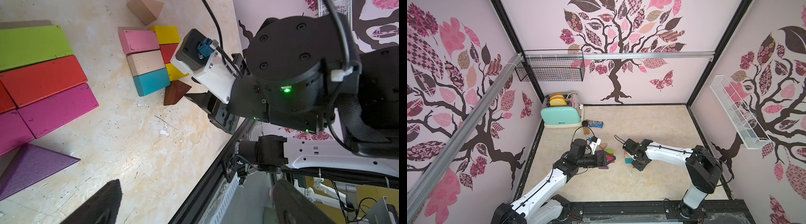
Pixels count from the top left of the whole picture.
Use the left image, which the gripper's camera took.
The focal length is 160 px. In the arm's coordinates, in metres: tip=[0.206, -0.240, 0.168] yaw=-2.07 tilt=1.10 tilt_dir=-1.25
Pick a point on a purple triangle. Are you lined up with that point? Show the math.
Purple triangle: at (28, 170)
Spot straight below the gripper: (84, 166)
Error right in the image ~ -0.051 m
Error up in the image ~ 0.006 m (measured parallel to the ground, though from here the point appears below the landing spot)
Image right, in the arm's axes = (cos(yaw), sin(yaw)) = (cos(-2.07), sin(-2.07)) = (-0.479, -0.878)
Image up, in the arm's axes = (-sin(yaw), cos(yaw)) = (0.878, -0.479)
Move = error right * image right + error up * image up = -0.051 * (-0.479, -0.878) + 0.006 * (0.878, -0.479) = (0.030, 0.042) m
Goal = tip + move = (0.206, -0.240) + (0.030, 0.042) = (0.236, -0.198) m
Length of the move = sqrt(0.030**2 + 0.042**2) = 0.052 m
Lined up (within 0.02 m)? 0.052 >= 0.02, so no
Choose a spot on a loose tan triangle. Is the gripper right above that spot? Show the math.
Loose tan triangle: at (146, 10)
Spot straight below the gripper: (84, 166)
Error right in the image ~ 0.044 m
Error up in the image ~ 0.211 m
Image right, in the arm's axes = (cos(yaw), sin(yaw)) = (cos(-2.07), sin(-2.07)) = (-0.479, -0.878)
Image up, in the arm's axes = (-sin(yaw), cos(yaw)) = (0.878, -0.479)
Move = error right * image right + error up * image up = 0.044 * (-0.479, -0.878) + 0.211 * (0.878, -0.479) = (0.164, -0.140) m
Goal = tip + move = (0.206, -0.240) + (0.164, -0.140) = (0.370, -0.380) m
Length of the move = sqrt(0.164**2 + (-0.140)**2) = 0.216 m
Lined up (within 0.02 m)? 0.216 >= 0.02, so no
